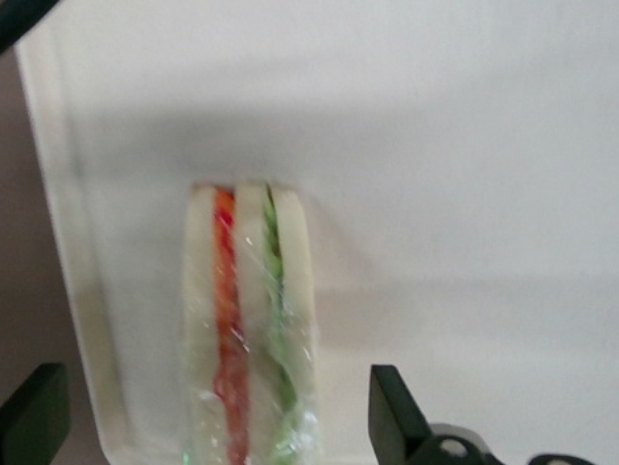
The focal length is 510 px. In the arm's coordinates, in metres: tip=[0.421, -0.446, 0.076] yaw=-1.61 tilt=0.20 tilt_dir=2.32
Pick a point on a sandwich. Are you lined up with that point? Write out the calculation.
Sandwich: at (250, 321)
Where the gripper would land: (233, 339)
Offset right in the image ≈ 0.005 m
Offset up in the image ≈ 0.005 m
Image right, in the arm's axes = (cos(yaw), sin(yaw)) = (cos(-1.61), sin(-1.61)) = (-0.039, -0.999)
Image up, in the arm's axes = (-sin(yaw), cos(yaw)) = (0.999, -0.039)
Move = offset right · image right + offset up · image up = 0.005 · (-0.039, -0.999) + 0.005 · (0.999, -0.039) = (0.005, -0.005) m
New position = tip + move = (0.421, -0.446) + (0.005, -0.005) = (0.426, -0.451) m
Distance to move = √(0.005² + (-0.005)²) = 0.007 m
Lined up (within 0.02 m)? 0.007 < 0.02, so yes
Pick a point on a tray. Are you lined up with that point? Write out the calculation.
Tray: at (456, 74)
Where the gripper would land: (233, 339)
Offset right in the image ≈ 0.079 m
Offset up in the image ≈ 0.087 m
Image right, in the arm's axes = (cos(yaw), sin(yaw)) = (cos(-1.61), sin(-1.61)) = (-0.039, -0.999)
Image up, in the arm's axes = (-sin(yaw), cos(yaw)) = (0.999, -0.039)
Move = offset right · image right + offset up · image up = 0.079 · (-0.039, -0.999) + 0.087 · (0.999, -0.039) = (0.084, -0.082) m
New position = tip + move = (0.421, -0.446) + (0.084, -0.082) = (0.505, -0.528) m
Distance to move = √(0.084² + (-0.082)²) = 0.117 m
Lined up (within 0.02 m)? 0.117 ≥ 0.02, so no
